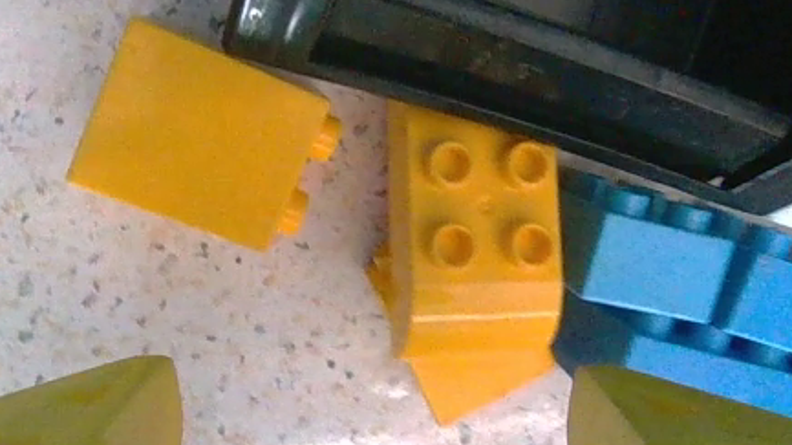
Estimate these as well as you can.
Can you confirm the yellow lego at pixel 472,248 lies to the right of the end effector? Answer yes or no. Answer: yes
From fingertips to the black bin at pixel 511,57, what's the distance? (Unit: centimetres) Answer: 6.2 centimetres away.
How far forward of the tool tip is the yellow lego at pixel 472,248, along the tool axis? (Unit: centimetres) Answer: 4.5 centimetres along the approach axis.
